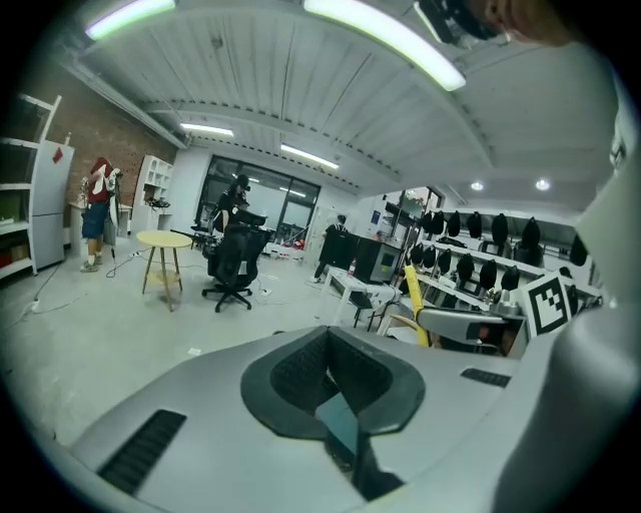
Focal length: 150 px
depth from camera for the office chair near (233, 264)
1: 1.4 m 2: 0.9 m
1
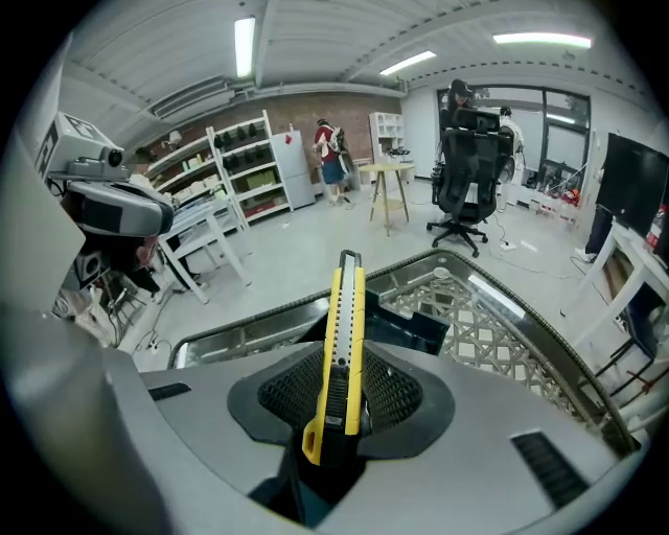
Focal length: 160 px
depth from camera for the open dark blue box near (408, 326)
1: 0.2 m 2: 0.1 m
1
